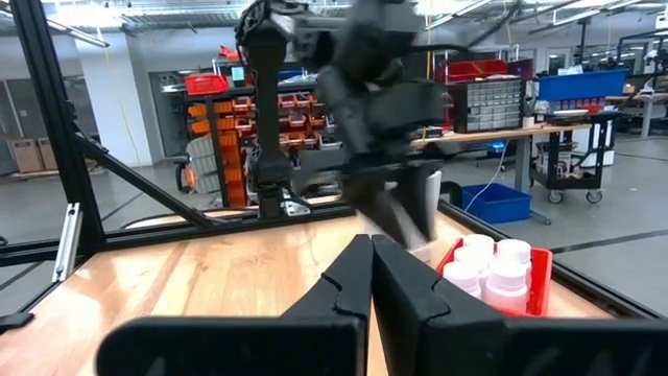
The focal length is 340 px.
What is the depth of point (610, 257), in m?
2.055
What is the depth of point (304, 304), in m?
0.062
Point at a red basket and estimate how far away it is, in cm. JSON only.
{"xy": [541, 255], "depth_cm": 41.6}
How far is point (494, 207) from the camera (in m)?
2.695
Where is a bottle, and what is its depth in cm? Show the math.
Position in the image: (460, 273)
Edge pixels: (446, 265), (479, 286)
Size in pixels = sqrt((479 - 446)^2 + (286 - 265)^2) = 39 px
Actual size: about 3.8 cm
Distance = focal length * actual size / size in pixels = 340 * 3.8 / 39 = 33.1 cm
